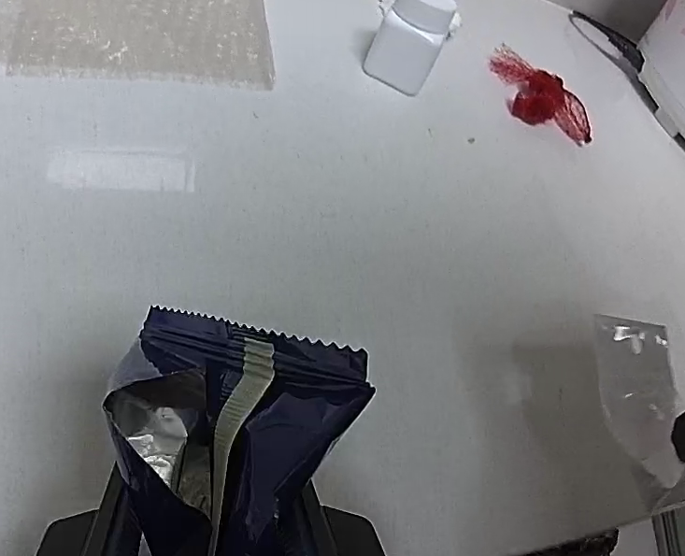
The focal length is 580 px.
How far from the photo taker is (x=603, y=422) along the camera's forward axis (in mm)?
276

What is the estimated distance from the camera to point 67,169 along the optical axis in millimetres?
245

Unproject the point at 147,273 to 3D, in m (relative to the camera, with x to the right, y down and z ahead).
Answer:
(-0.081, -0.003, 0.229)

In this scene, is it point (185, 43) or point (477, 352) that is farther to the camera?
point (185, 43)

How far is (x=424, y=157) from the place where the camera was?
33.7cm

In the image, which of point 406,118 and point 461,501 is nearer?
point 461,501

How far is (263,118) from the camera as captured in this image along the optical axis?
0.308 m

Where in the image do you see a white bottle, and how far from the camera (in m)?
(407,37), 0.338 m

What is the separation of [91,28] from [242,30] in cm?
9.8

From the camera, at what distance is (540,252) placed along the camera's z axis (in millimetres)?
328

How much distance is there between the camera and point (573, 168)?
40.0 centimetres

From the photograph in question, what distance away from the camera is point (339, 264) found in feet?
0.876

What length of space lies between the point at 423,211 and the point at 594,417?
141mm

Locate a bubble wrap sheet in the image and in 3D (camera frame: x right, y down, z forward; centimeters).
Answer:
(127, 0), at (-13.4, -19.4, 34.1)

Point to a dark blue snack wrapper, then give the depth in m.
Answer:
[244, 444], 0.102 m

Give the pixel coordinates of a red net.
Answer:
(538,93)

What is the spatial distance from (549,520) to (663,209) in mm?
312

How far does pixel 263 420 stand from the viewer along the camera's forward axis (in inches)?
4.14

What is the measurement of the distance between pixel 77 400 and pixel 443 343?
0.531ft

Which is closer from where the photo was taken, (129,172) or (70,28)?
(129,172)

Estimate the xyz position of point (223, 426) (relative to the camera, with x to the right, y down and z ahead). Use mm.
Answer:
(-22, 28, 103)
